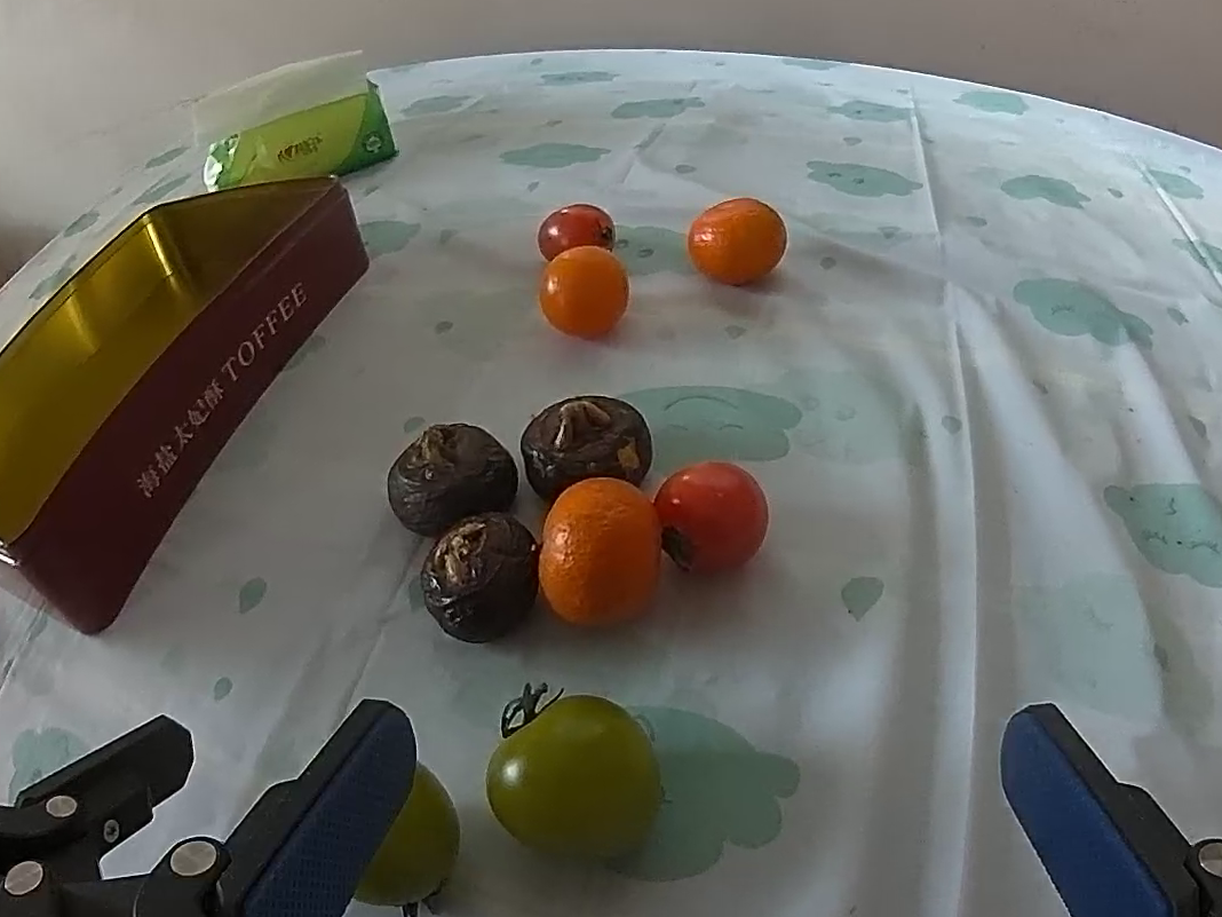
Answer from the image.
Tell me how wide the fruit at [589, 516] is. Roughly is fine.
3 centimetres.

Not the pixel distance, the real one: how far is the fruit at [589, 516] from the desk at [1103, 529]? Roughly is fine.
16 centimetres.

